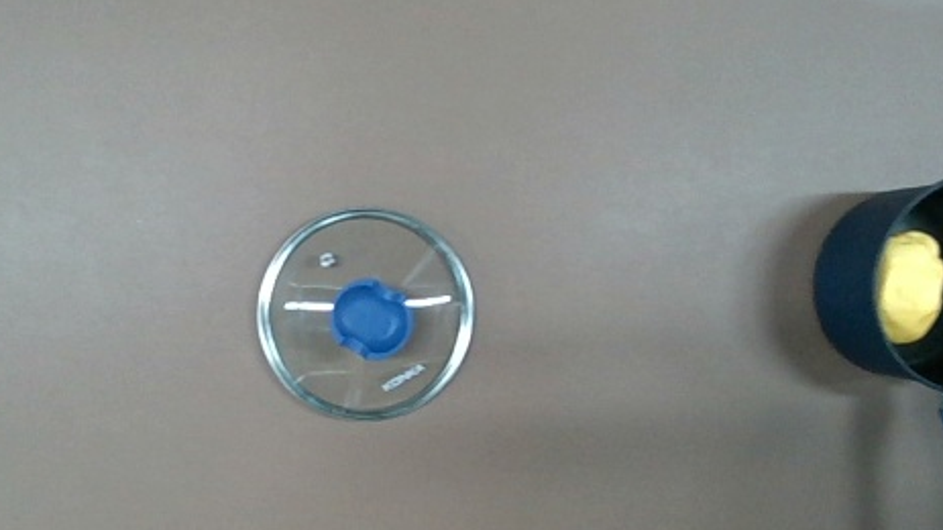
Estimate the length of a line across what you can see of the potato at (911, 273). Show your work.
Real size ≈ 9.4 cm
Opposite edges: (911, 231), (911, 343)
Apparent size = 343 - 231 = 112 px
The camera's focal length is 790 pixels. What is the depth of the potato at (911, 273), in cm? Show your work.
Depth = focal length · real size / apparent size = 790 · 9.4 / 112 = 66.3 cm
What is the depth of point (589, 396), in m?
0.663
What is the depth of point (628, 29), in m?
0.648
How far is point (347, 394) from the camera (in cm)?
64.6
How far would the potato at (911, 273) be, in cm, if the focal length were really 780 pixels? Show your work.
Depth = focal length · real size / apparent size = 780 · 9.4 / 112 = 65.5 cm
